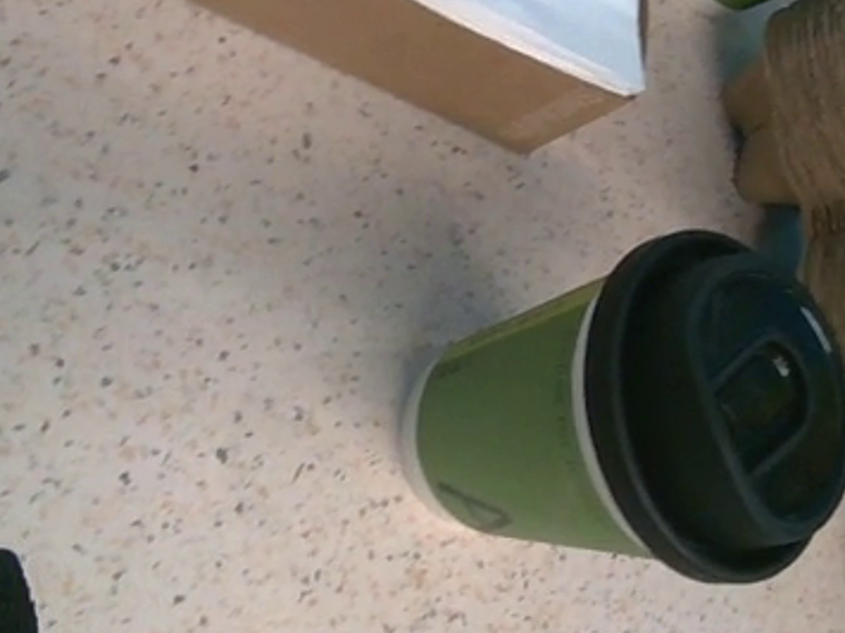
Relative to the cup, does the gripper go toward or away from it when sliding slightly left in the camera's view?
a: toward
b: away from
b
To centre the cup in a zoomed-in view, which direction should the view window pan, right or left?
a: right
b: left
a
